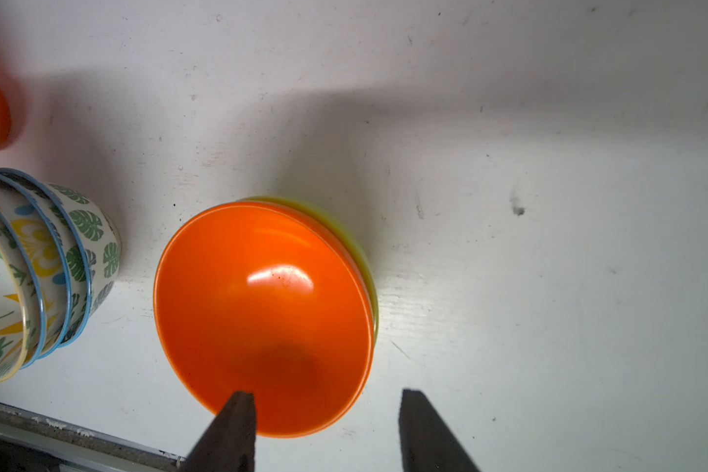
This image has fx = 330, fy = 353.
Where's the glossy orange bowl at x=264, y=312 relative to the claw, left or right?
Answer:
left
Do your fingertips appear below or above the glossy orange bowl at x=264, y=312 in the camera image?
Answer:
below
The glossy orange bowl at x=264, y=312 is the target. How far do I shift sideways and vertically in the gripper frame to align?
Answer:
3.9 cm to the left; 5.1 cm down
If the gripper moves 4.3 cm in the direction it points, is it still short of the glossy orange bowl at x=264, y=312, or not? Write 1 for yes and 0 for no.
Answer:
1
